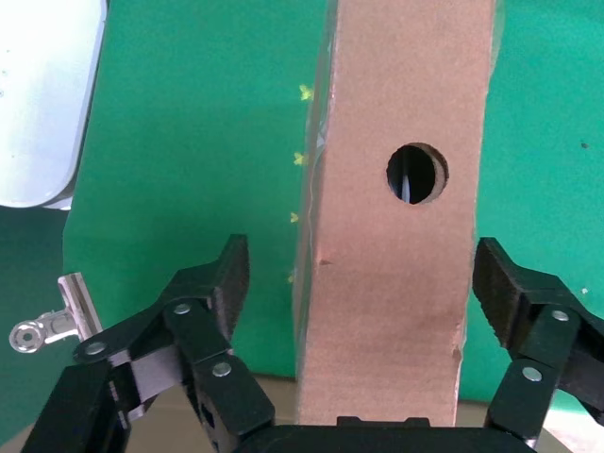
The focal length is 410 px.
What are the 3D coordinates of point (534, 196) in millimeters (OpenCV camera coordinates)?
(221, -28, 372)

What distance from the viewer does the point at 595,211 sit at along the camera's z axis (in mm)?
368

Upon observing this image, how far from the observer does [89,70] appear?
414mm

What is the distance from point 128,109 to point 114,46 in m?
0.058

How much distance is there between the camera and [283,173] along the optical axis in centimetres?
37.5

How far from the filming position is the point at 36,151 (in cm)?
42.0

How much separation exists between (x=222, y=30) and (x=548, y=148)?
0.323 metres

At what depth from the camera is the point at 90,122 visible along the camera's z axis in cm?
39.0

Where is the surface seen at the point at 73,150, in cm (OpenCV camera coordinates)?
(-22.1, -7.4, 42.0)

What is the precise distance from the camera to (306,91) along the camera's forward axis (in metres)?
0.375

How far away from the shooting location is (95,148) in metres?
0.389

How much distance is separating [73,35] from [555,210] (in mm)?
491

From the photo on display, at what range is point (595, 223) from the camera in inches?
14.48

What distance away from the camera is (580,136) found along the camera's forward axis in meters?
0.369

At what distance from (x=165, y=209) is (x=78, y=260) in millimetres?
92

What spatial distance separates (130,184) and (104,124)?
6.0cm

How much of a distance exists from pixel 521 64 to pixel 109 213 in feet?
1.342

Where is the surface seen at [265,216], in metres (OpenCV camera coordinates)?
(-0.032, -0.009, 0.375)
